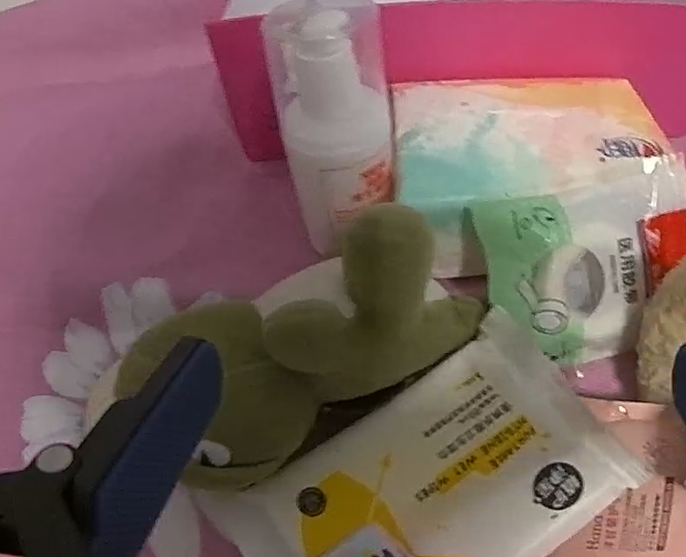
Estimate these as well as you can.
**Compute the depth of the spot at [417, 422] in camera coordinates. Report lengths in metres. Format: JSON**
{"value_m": 0.179}

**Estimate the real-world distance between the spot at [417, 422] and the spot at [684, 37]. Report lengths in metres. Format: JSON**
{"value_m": 0.223}

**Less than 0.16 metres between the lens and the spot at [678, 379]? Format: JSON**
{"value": true}

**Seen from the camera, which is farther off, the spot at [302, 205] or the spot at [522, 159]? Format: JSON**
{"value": "spot at [302, 205]"}

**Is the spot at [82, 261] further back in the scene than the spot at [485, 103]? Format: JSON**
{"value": true}

